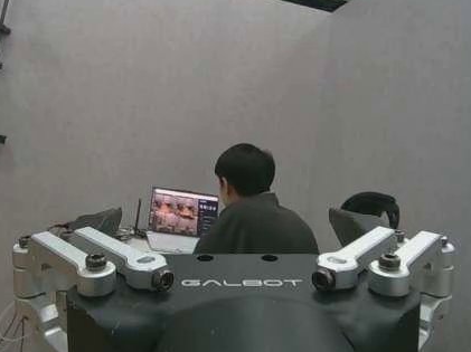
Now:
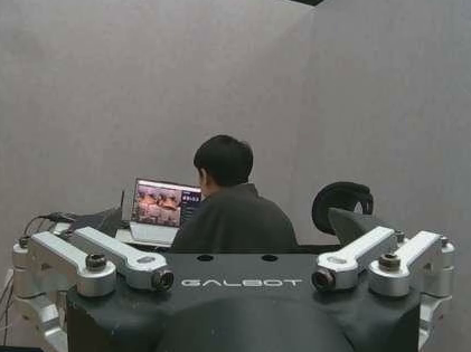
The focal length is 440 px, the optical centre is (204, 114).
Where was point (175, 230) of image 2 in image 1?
[194, 240]
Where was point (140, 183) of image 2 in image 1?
[156, 192]
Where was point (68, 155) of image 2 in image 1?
[84, 164]
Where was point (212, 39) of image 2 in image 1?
[228, 46]
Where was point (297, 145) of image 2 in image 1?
[314, 153]
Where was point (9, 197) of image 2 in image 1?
[25, 205]
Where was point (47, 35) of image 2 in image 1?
[64, 43]
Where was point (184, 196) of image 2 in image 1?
[200, 204]
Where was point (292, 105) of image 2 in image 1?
[309, 113]
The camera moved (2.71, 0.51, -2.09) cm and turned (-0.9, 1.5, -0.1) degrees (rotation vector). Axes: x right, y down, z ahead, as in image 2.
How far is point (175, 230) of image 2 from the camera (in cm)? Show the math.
Match in image 1: (194, 240)
Lens distortion: small
With the camera's turn undone = (194, 240) rotated by (0.9, -1.5, 0.1) degrees = (182, 233)
Disparity in x = 182 - 175 = 7 px, too small to triangulate
Depth by eye ≈ 213.6 cm
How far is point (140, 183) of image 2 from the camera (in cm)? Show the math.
Match in image 1: (156, 192)
Lens distortion: small
With the camera's turn undone = (156, 192) rotated by (0.9, -1.5, 0.1) degrees = (144, 185)
Disparity in x = 144 - 140 = 4 px, too small to triangulate
Depth by eye ≈ 221.7 cm
